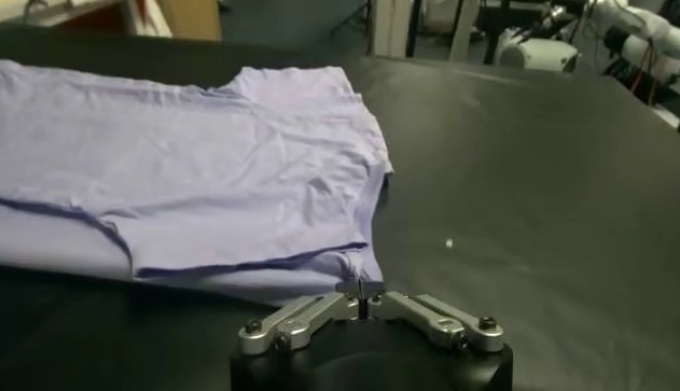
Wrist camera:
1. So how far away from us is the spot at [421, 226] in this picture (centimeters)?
30.4 cm
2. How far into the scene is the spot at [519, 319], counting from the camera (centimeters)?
23.9 cm
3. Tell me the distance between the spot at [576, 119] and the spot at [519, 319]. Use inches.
13.6 in
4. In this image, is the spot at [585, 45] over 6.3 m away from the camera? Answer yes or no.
no
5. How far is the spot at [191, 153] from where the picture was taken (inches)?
13.0 in
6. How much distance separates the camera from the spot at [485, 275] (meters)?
0.267 m
